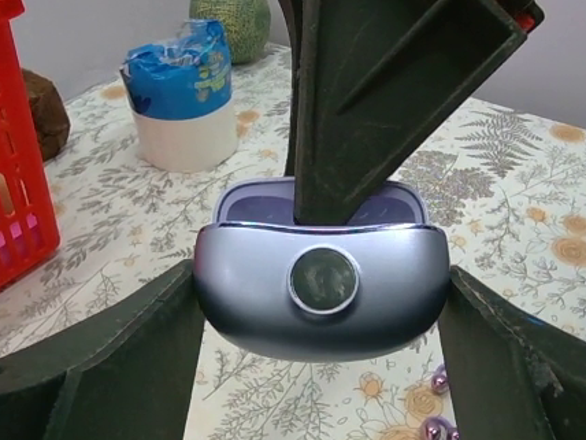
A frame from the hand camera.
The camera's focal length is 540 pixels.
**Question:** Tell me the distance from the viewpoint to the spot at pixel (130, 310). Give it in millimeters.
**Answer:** 109 mm

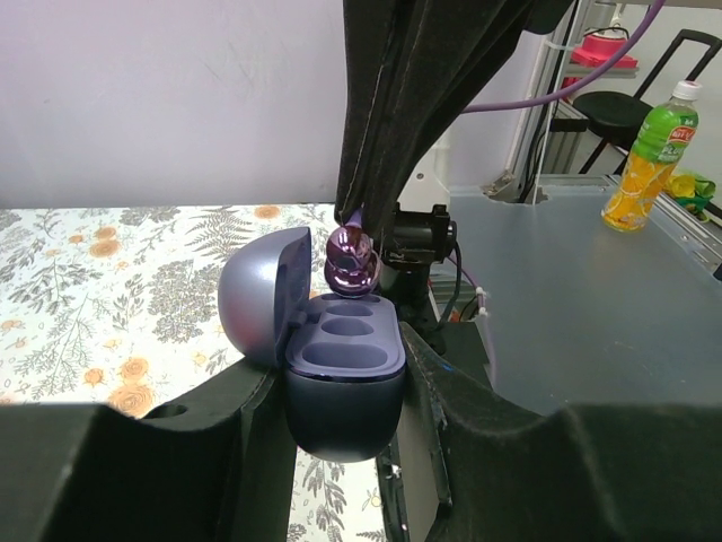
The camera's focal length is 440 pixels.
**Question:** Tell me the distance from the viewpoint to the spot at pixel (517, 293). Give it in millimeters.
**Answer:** 580 mm

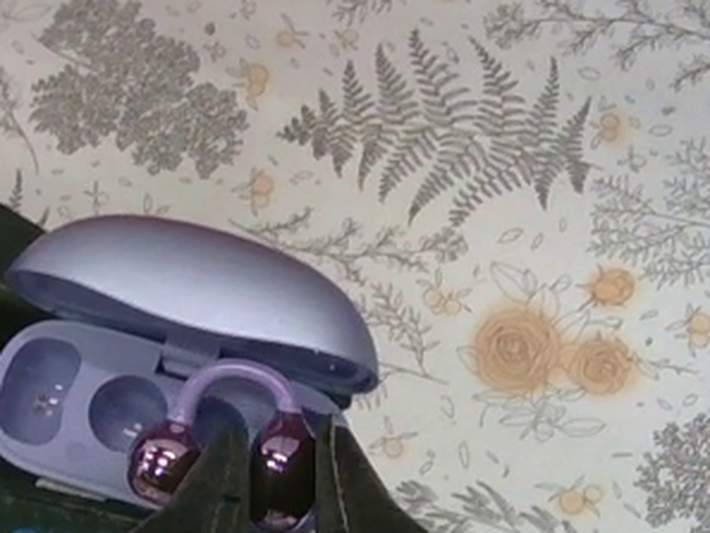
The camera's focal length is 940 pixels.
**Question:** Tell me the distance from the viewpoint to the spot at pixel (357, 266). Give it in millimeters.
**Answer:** 480 mm

